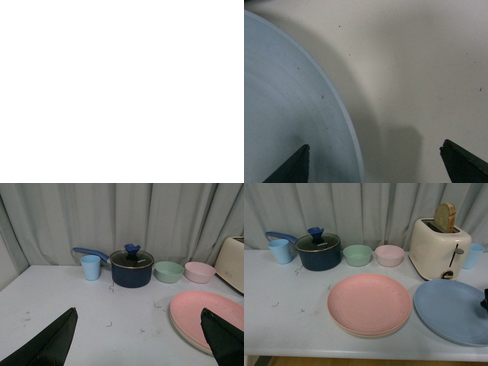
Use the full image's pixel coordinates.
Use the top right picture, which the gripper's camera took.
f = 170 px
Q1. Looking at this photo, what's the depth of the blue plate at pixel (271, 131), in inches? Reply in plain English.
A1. It's roughly 4.2 inches from the lens.

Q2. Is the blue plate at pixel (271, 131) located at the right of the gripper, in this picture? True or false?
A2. False

